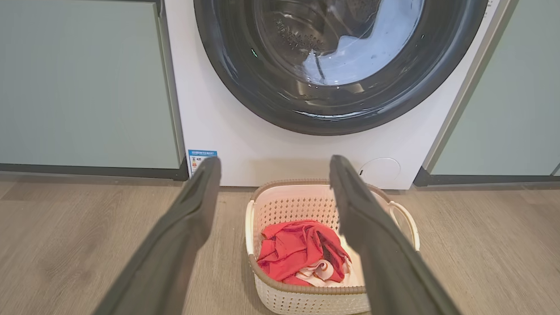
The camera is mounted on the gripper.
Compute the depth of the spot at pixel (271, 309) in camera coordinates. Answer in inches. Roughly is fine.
About 20 inches

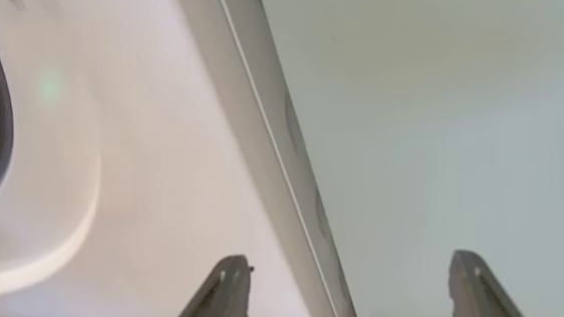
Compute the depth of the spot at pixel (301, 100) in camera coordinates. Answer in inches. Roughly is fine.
About 11 inches

